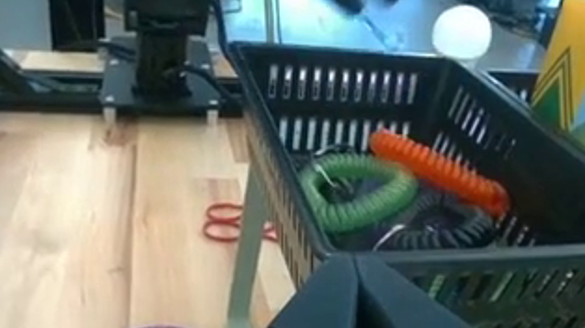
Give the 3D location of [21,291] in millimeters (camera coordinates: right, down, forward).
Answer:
(-183, 86, 408)

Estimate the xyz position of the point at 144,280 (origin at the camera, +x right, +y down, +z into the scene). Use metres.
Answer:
(-0.105, 0.083, 0.431)

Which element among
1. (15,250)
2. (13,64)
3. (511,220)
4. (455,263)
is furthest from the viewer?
(13,64)

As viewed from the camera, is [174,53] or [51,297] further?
[174,53]

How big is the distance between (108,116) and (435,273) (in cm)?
53.9

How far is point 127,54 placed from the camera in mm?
722

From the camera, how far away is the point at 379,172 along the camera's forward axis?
0.236m

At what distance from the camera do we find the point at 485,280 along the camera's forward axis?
156mm

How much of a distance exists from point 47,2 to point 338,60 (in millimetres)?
965

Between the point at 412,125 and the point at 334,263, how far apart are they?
0.205 metres

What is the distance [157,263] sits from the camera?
44.9cm

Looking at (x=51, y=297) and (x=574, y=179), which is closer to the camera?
(x=574, y=179)

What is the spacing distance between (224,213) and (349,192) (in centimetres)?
30.3

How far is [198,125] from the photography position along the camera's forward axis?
0.656m

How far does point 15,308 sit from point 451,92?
30.6 centimetres

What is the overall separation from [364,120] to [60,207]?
0.311 meters

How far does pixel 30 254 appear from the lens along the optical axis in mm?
441

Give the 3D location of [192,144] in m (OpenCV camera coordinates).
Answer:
(-0.101, -0.020, 0.620)

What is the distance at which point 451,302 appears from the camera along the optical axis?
0.529ft

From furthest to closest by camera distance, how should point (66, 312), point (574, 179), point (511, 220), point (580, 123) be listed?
point (66, 312) → point (580, 123) → point (511, 220) → point (574, 179)

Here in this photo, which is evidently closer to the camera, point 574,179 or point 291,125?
point 574,179

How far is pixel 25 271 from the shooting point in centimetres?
42.5

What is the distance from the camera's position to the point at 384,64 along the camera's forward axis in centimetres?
28.3
